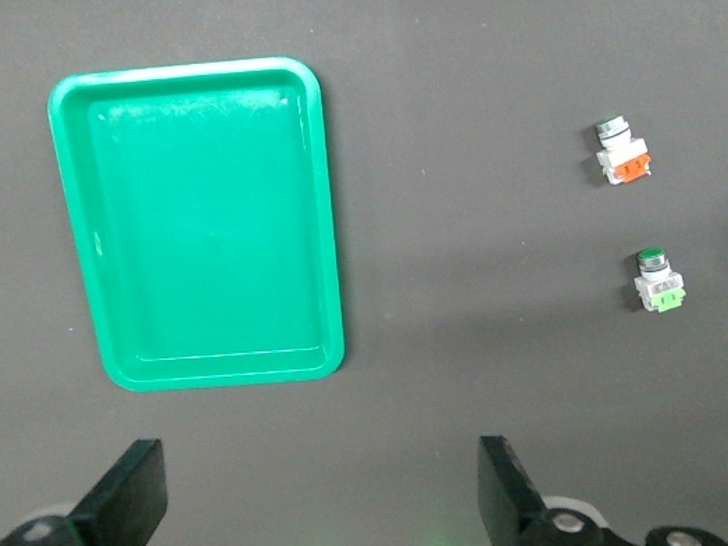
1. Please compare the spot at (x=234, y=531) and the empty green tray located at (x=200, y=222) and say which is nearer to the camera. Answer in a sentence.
Of the spot at (x=234, y=531) and the empty green tray located at (x=200, y=222), the shallower in depth is the empty green tray located at (x=200, y=222).
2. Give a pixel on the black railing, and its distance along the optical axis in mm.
No black railing in view, so I can't say.
